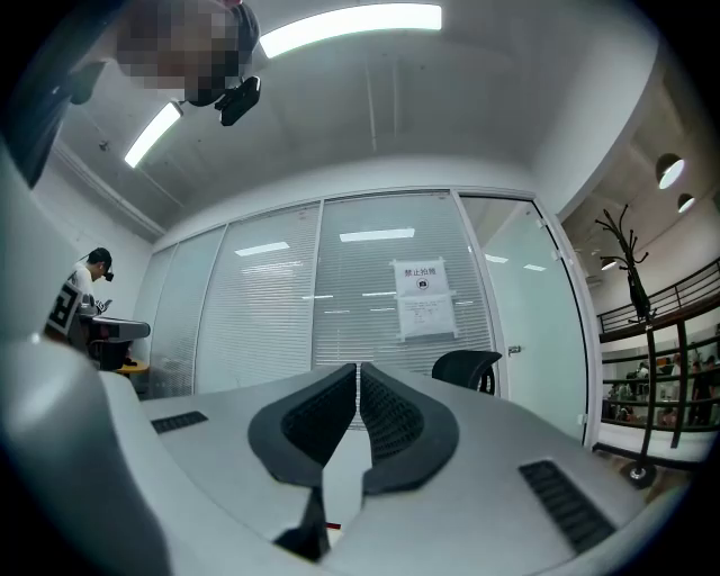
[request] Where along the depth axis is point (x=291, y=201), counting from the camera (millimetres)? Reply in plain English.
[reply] The camera is separated from point (x=291, y=201) by 1387 mm.
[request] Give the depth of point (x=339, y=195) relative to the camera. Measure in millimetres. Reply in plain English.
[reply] Seen from the camera, point (x=339, y=195) lies at a depth of 1290 mm.
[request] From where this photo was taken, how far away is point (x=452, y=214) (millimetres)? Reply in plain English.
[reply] Point (x=452, y=214) appears at a camera distance of 1097 mm.
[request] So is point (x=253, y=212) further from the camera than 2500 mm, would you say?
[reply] no
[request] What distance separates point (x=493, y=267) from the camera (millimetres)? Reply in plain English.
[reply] The camera is separated from point (x=493, y=267) by 947 mm.
